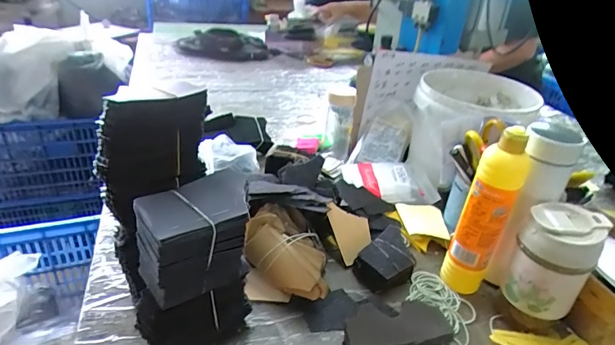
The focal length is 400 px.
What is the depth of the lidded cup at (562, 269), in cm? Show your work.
Edges: (577, 205), (533, 317)
Actual size ≈ 14.4 cm
Size in pixels = sqrt((577 - 533)^2 + (317 - 205)^2) = 120 px
Distance = focal length * actual size / size in pixels = 400 * 14.4 / 120 = 48.0 cm
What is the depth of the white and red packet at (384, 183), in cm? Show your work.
Edges: (344, 181), (432, 185)
Actual size ≈ 16.4 cm
Size in pixels = sqrt((432 - 344)^2 + (185 - 181)^2) = 88 px
Distance = focal length * actual size / size in pixels = 400 * 16.4 / 88 = 74.5 cm
